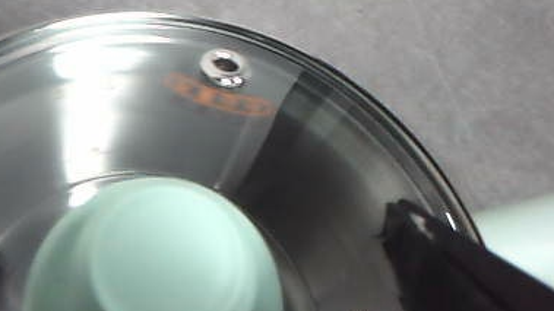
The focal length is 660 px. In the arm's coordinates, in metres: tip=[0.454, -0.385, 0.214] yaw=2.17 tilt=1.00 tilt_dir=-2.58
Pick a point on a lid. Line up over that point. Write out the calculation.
Lid: at (67, 108)
Spot straight below the gripper: (185, 224)
Error right in the picture ≈ -0.029 m
Error up in the picture ≈ 0.048 m
Picture right, in the arm's axes = (cos(yaw), sin(yaw)) = (cos(2.17), sin(2.17)) = (-0.564, 0.826)
Picture up, in the arm's axes = (-sin(yaw), cos(yaw)) = (-0.826, -0.564)
Move = error right × picture right + error up × picture up = -0.029 × (-0.564, 0.826) + 0.048 × (-0.826, -0.564) = (-0.023, -0.051) m
Target = tip + move = (0.454, -0.385) + (-0.023, -0.051) = (0.431, -0.436) m
Length of the move = √((-0.023)² + (-0.051)²) = 0.056 m
Lined up before the move (within 0.02 m)? 0.056 ≥ 0.02, so no
